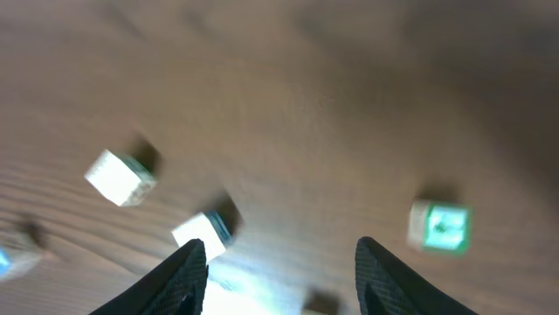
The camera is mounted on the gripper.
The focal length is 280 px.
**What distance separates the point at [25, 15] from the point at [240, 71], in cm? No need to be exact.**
about 24 centimetres

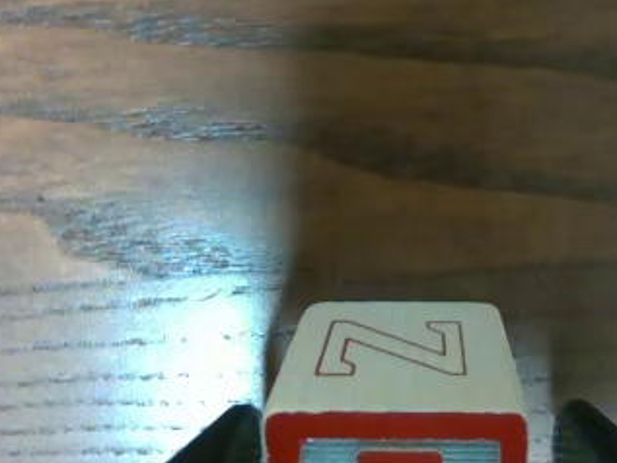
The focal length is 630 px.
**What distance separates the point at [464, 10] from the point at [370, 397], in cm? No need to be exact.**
about 5 centimetres

